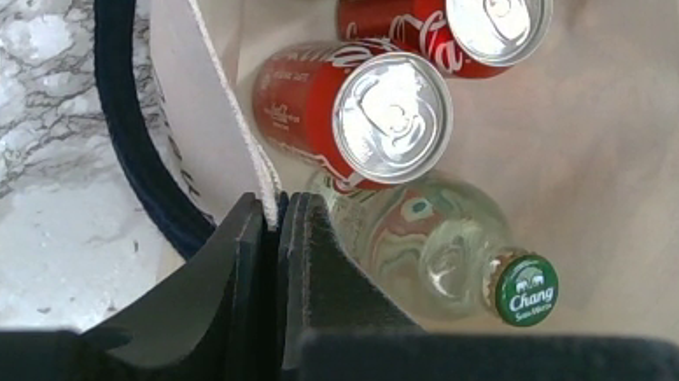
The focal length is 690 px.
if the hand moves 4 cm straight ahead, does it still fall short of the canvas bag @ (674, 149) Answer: Yes
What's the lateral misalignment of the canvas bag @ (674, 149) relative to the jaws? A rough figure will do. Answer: 16 cm right
